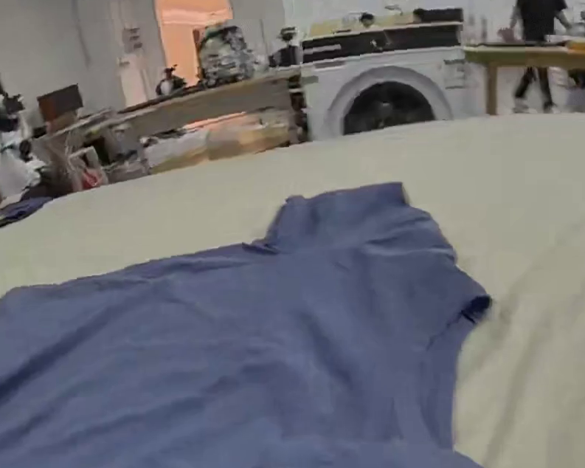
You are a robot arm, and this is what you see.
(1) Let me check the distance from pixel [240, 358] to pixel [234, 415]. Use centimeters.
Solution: 6.4 cm
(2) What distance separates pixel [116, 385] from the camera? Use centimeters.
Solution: 34.5 cm
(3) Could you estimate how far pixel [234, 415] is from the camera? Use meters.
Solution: 0.288 m
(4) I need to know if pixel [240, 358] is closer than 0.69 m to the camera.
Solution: yes
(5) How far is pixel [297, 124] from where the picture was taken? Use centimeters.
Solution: 184.7 cm
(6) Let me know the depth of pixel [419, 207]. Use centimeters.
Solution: 54.8 cm
